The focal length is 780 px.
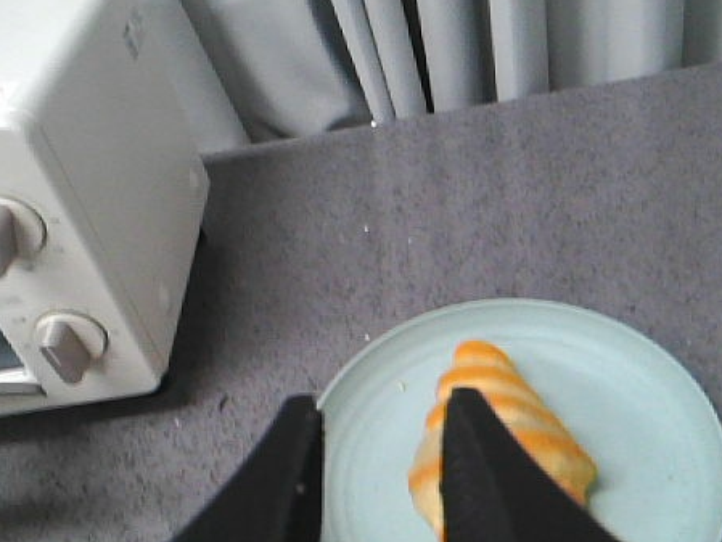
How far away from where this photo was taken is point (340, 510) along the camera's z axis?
1.281 ft

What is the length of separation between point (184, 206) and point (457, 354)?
214 millimetres

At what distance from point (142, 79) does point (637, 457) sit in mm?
350

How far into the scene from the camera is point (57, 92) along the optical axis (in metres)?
0.37

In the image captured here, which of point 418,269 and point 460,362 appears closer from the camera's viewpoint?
point 460,362

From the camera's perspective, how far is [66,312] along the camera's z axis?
405mm

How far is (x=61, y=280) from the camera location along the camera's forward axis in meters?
0.39

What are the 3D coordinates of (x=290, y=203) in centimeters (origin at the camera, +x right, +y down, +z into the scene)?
(-5.5, -5.2, 61.0)

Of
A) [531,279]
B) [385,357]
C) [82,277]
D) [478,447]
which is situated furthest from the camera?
[531,279]

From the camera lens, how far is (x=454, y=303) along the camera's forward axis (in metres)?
0.49

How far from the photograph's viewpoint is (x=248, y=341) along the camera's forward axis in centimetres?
50.4

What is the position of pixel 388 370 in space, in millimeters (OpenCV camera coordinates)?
(15, 56, 444)

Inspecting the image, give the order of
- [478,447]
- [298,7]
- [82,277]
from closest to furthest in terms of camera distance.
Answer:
[478,447] → [82,277] → [298,7]

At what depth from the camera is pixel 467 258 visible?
52.2cm

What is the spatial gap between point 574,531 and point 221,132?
65.9cm

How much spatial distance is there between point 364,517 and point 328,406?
6.0cm

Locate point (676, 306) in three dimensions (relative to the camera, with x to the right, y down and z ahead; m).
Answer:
(0.183, 0.021, 0.455)

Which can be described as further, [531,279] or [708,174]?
[708,174]

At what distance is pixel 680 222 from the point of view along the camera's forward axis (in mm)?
509

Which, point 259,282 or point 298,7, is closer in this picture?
point 259,282

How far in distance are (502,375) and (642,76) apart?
38.2 centimetres

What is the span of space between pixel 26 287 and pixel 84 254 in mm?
36

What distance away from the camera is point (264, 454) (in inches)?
3.71
